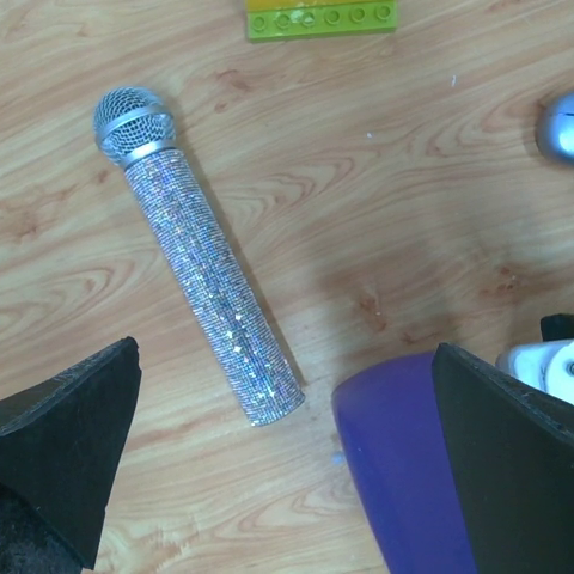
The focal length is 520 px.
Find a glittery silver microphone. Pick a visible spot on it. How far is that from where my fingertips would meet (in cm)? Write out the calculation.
Where the fingertips would meet: pixel (285, 352), depth ≈ 14.9 cm
Glittery silver microphone: pixel (134, 126), depth ≈ 31.1 cm
Forward = object depth - fingertip depth = 31.1 - 14.9 = 16.2 cm
Right of the fingertips ≈ -9.3 cm
Down from the fingertips ≈ -11.8 cm
Total distance = √(forward² + right² + down²) = √(16.2² + (-9.3)² + (-11.8)²) = 22.1 cm
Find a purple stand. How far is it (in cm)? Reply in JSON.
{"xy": [384, 401], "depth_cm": 29.3}
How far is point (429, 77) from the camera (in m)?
0.338
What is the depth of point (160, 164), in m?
0.319
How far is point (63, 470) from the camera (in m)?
0.099
